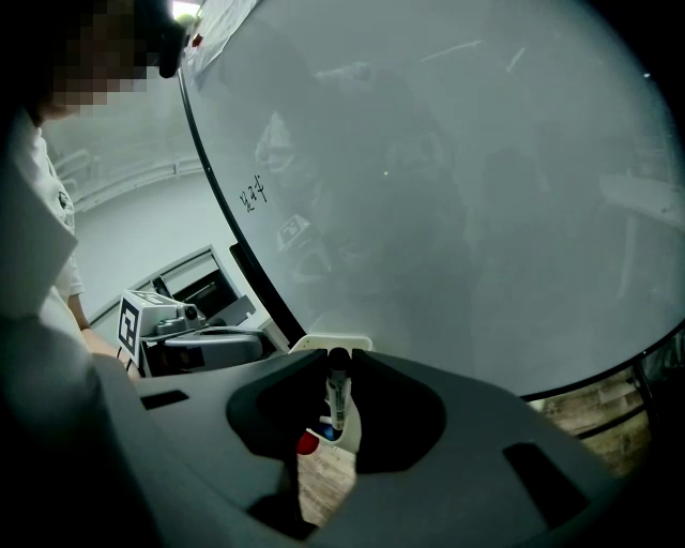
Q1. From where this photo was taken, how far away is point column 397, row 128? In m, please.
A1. Close to 0.07 m.

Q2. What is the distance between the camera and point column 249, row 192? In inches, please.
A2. It's 6 in away.

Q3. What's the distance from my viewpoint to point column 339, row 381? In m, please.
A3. 0.10 m, roughly.

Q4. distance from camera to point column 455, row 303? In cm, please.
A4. Somewhere near 10 cm.

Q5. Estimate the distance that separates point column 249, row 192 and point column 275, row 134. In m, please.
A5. They're about 0.07 m apart.

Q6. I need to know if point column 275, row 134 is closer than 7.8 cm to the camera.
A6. no

